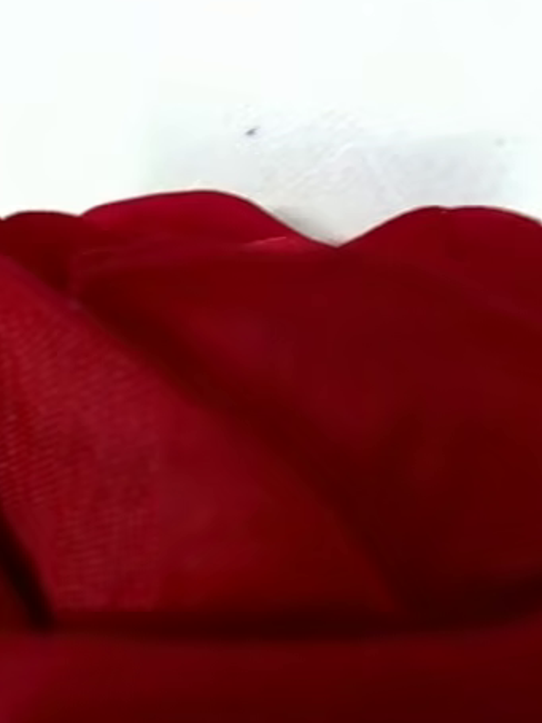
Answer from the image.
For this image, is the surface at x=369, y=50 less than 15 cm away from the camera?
Yes
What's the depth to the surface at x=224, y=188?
8.4 cm
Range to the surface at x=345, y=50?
7.7 cm
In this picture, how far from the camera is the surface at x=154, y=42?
8.2 cm
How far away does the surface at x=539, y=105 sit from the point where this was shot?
7.3 cm
